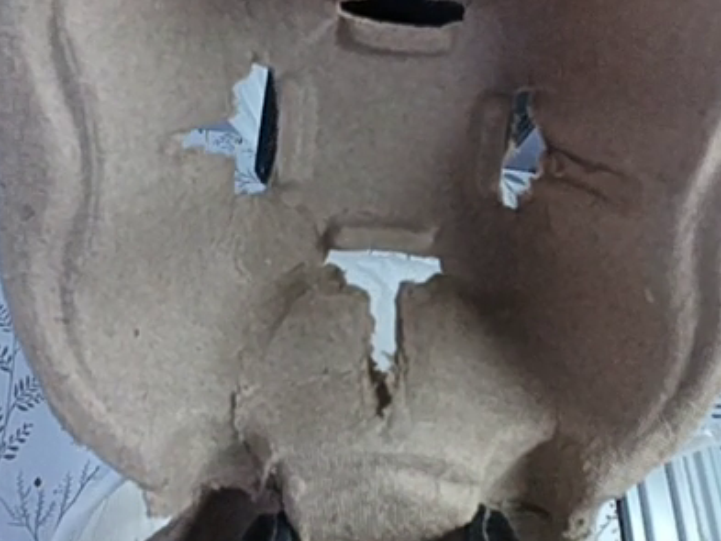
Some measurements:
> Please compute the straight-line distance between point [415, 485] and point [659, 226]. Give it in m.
About 0.051 metres.
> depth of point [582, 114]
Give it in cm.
About 8.6 centimetres.
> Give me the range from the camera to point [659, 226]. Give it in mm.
About 79 millimetres.
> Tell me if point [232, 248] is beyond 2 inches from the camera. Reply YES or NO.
YES.
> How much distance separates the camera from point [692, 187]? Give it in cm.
About 7.4 centimetres.
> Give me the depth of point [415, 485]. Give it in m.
About 0.089 metres.
